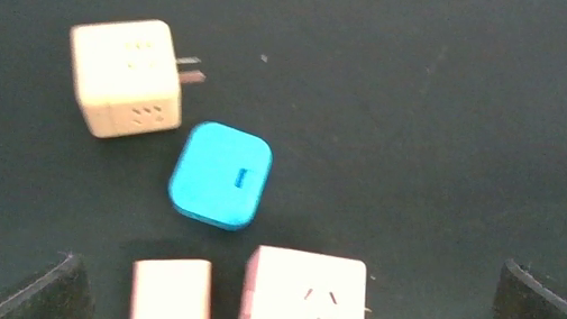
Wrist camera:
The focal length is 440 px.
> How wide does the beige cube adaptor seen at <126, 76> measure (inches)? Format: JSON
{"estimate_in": 2.8}
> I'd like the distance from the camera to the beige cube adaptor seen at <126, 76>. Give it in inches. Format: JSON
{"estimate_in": 10.3}
